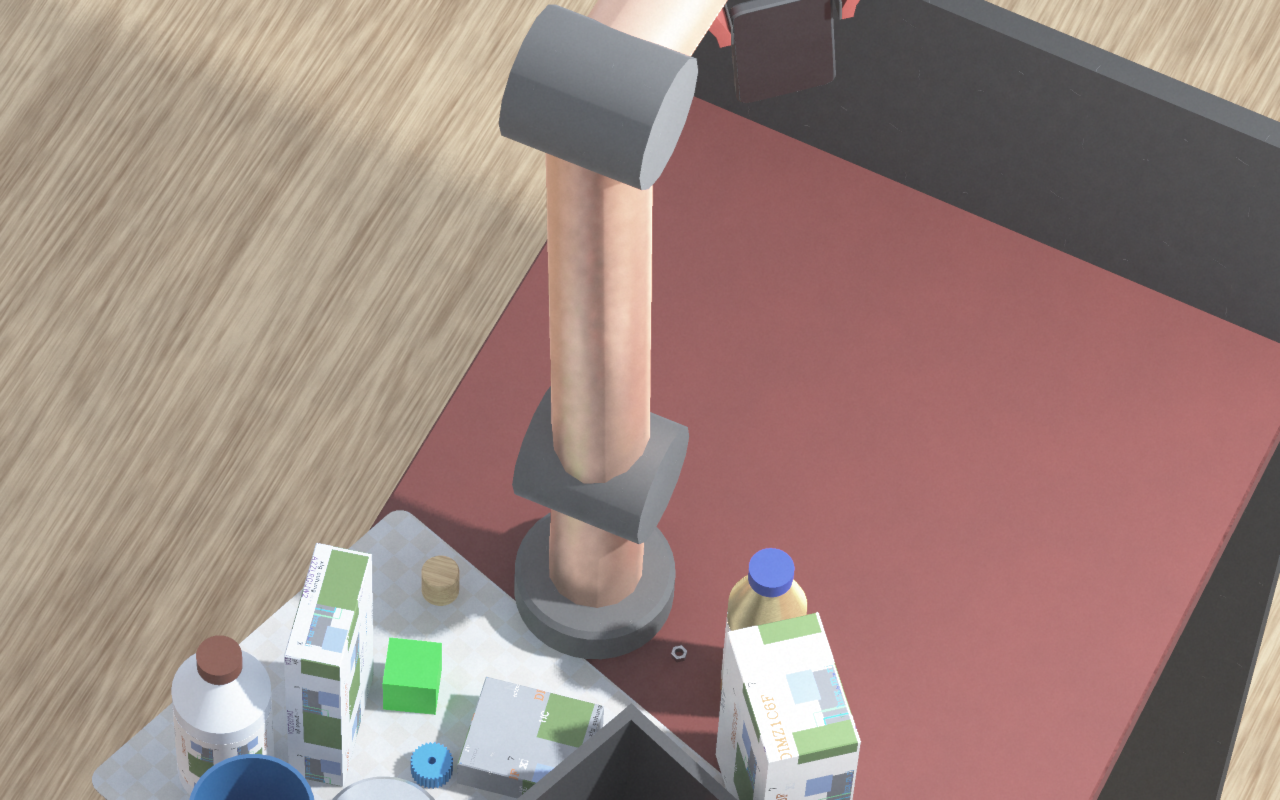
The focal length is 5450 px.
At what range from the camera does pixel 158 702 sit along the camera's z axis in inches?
183.06

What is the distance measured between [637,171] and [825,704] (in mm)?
496

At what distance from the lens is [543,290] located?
3887 millimetres

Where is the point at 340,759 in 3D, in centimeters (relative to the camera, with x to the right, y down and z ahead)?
(-20.0, 24.0, 363.4)

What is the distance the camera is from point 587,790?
141.42 inches

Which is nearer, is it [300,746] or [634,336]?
[634,336]

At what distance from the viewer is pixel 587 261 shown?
3.31 metres

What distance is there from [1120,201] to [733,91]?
1.003 feet

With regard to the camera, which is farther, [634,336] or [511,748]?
[511,748]

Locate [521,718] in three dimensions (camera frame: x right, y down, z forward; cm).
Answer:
(-8.0, 21.4, 366.7)

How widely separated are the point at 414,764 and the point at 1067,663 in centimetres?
45.6

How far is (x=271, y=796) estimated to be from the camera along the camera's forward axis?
11.741ft

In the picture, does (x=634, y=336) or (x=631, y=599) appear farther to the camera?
(x=631, y=599)

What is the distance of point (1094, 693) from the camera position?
146.73 inches

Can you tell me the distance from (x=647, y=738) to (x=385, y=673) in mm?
211

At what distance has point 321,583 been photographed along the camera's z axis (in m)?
3.56

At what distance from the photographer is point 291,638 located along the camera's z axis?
3.54 meters

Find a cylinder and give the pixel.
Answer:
(440, 580)

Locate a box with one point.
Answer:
(329,663)
